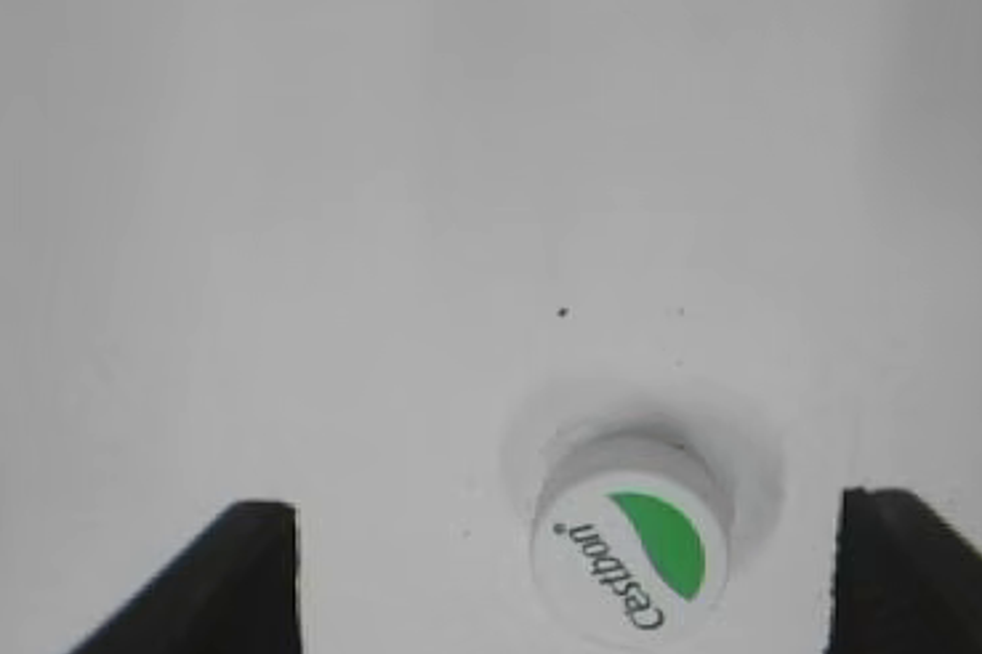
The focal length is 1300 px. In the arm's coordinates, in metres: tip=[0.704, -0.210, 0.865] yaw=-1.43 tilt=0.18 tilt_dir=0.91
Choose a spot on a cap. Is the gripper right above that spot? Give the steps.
Cap: pixel (626, 554)
Going straight down, the gripper lands at: (628, 320)
Error right in the image ≈ 0.001 m
Error up in the image ≈ -0.035 m
Image right, in the arm's axes = (cos(yaw), sin(yaw)) = (cos(-1.43), sin(-1.43)) = (0.140, -0.990)
Image up, in the arm's axes = (-sin(yaw), cos(yaw)) = (0.990, 0.140)
Move = error right · image right + error up · image up = 0.001 · (0.140, -0.990) + (-0.035) · (0.990, 0.140) = (-0.035, -0.006) m
New position = tip + move = (0.704, -0.210) + (-0.035, -0.006) = (0.669, -0.216) m
Length of the move = √((-0.035)² + (-0.006)²) = 0.036 m
Lined up (within 0.02 m)? 0.036 ≥ 0.02, so no
